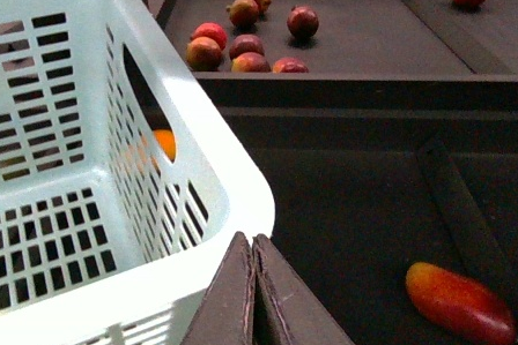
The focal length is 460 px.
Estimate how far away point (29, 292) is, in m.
0.37
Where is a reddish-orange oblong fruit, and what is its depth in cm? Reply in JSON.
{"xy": [454, 301], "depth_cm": 50.2}
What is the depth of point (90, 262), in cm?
39.9
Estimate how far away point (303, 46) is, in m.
1.10
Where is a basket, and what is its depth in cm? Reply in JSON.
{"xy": [20, 216], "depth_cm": 41.7}
